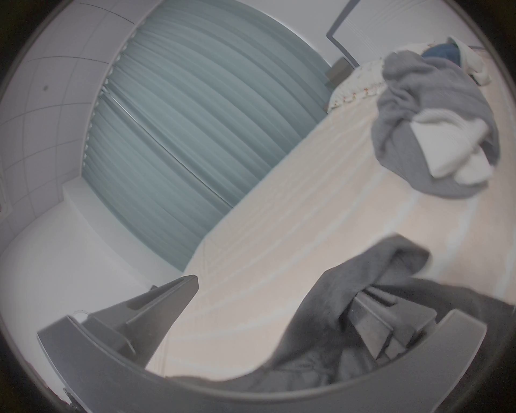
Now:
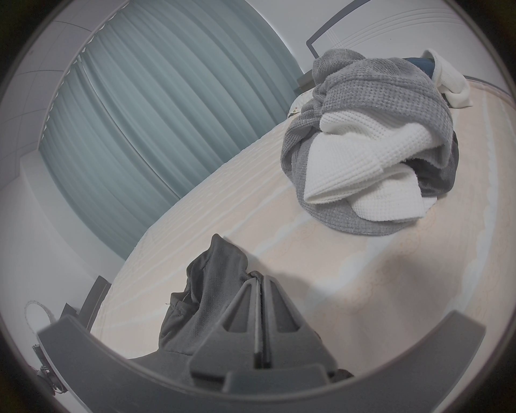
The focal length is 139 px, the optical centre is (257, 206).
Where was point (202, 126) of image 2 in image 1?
[245, 135]
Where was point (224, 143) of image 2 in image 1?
[269, 149]
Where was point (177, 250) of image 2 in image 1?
[268, 252]
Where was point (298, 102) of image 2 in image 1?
[337, 95]
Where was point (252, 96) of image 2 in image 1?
[287, 98]
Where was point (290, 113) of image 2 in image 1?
[331, 107]
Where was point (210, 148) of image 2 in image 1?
[256, 154]
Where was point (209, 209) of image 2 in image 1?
[290, 208]
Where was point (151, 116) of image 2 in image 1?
[194, 133]
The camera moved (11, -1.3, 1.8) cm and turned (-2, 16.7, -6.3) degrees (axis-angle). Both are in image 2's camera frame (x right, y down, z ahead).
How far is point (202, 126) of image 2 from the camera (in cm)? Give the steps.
Same point in image 1: (245, 135)
Lens distortion: too large to triangulate
Depth by eye ≈ 106.6 cm
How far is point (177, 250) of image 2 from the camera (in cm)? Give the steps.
Same point in image 1: (268, 252)
Lens distortion: too large to triangulate
Depth by eye ≈ 29.3 cm
